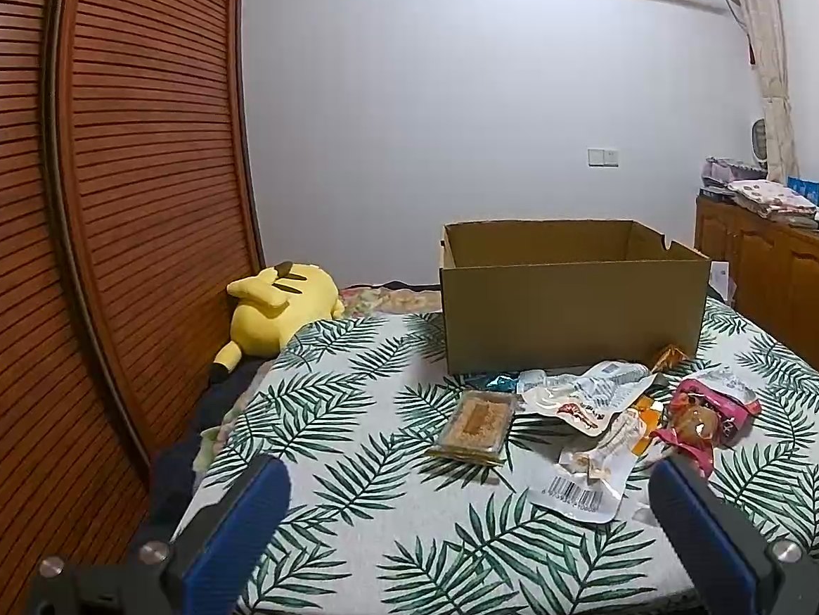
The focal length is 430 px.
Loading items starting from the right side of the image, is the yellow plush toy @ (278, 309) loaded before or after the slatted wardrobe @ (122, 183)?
before
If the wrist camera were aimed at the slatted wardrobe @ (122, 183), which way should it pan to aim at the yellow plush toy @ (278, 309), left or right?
right
